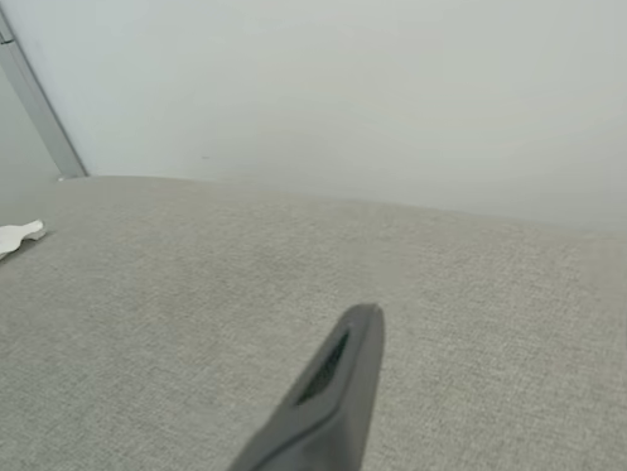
farther from camera (pixel column 396, row 90 vs the pale wall near column 577, row 29): pixel column 396, row 90
pixel column 432, row 135 behind pixel column 297, row 349 (depth): 291 mm
depth reading for pixel column 227, row 400: 279 mm
camera range to pixel column 114, row 279: 414 mm
pixel column 196, row 437 z distance from camera: 265 mm
measured depth of pixel column 155, row 147: 897 mm
range pixel column 396, row 90 to the pale wall near column 577, row 29: 186 mm
